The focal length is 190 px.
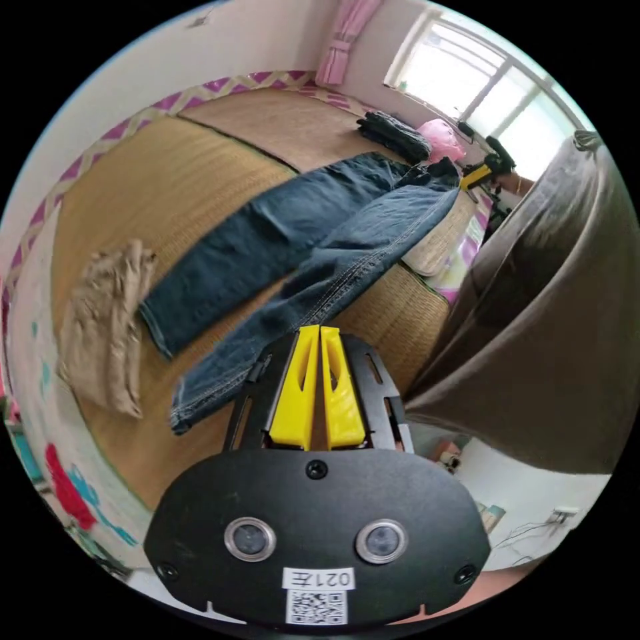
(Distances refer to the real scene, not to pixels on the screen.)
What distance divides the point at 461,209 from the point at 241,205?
95.5 cm

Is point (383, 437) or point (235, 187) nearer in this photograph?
point (383, 437)

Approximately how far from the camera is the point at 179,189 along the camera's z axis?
0.365m

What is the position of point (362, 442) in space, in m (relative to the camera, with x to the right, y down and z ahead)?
(0.016, 0.044, 0.062)

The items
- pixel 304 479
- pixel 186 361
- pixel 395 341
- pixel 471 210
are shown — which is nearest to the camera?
pixel 304 479

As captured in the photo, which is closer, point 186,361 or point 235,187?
point 186,361

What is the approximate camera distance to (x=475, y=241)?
61.9 cm

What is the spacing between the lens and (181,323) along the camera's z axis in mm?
304

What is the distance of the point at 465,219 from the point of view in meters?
0.639

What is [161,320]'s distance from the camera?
11.56 inches

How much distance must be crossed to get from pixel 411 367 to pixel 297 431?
38.3 cm

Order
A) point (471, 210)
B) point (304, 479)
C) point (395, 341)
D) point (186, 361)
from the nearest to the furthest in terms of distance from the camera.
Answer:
point (304, 479) < point (186, 361) < point (395, 341) < point (471, 210)

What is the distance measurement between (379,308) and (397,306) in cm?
5.0

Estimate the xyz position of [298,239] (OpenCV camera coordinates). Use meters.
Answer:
(-0.050, -0.193, 0.392)

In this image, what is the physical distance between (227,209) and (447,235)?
28.67 inches

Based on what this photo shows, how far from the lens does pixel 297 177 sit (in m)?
0.446

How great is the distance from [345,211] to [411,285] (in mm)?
264

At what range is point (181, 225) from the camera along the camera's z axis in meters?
0.346

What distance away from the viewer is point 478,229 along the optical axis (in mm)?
655

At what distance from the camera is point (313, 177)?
0.461 meters

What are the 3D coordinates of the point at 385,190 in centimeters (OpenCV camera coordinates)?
(21.1, -44.4, 50.4)

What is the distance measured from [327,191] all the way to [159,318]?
20.84 inches

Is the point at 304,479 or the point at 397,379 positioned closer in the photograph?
the point at 304,479
